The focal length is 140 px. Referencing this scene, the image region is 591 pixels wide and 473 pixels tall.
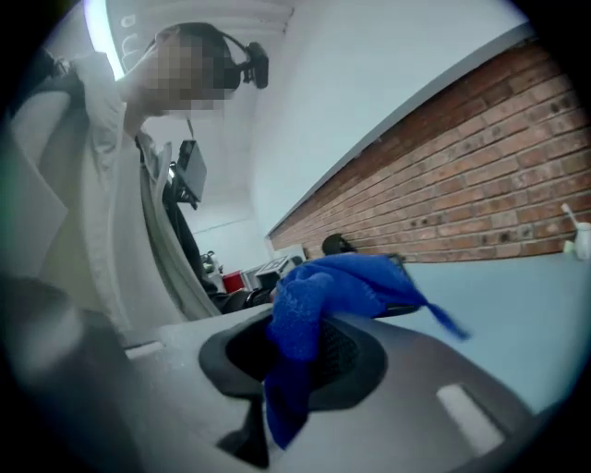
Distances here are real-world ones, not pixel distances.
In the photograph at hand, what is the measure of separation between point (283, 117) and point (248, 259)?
120.92 inches

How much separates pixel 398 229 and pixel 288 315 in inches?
31.97

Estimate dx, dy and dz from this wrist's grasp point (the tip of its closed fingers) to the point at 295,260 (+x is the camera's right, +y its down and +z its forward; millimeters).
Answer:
(5, -9, 141)

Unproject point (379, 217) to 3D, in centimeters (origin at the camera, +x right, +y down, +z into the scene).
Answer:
(48.8, -11.2, 74.9)

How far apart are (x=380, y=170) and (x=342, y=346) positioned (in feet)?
2.723

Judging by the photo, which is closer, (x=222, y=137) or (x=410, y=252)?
(x=410, y=252)

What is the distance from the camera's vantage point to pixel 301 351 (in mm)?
71

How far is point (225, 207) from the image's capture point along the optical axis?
10.712ft

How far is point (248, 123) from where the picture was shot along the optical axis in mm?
1739

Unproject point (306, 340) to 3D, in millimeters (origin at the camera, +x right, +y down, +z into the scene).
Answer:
(5, 64, 74)

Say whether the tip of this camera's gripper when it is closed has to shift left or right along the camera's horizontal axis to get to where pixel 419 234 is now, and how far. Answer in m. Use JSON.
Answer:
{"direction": "right", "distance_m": 0.612}

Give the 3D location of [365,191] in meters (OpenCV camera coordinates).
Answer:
(0.417, -0.275, 0.785)

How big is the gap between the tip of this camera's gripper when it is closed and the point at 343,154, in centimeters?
80.7

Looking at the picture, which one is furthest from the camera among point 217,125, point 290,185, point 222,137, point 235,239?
point 235,239

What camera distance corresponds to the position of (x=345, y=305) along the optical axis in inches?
3.87

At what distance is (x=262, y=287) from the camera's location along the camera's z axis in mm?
259

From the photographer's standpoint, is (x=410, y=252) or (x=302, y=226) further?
(x=302, y=226)

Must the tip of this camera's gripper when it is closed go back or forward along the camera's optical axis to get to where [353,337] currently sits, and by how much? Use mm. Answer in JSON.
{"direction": "back", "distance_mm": 48}

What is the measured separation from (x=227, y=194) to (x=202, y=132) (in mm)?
1855

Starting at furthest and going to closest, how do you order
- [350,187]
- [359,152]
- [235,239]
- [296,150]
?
1. [235,239]
2. [296,150]
3. [350,187]
4. [359,152]

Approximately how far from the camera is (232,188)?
3.325 m

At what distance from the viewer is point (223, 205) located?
3.242m

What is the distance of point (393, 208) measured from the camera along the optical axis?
652 millimetres

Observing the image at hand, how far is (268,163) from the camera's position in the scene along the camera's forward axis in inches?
63.56

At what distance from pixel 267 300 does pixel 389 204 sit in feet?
2.518

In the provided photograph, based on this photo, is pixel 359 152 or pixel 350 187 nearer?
pixel 359 152
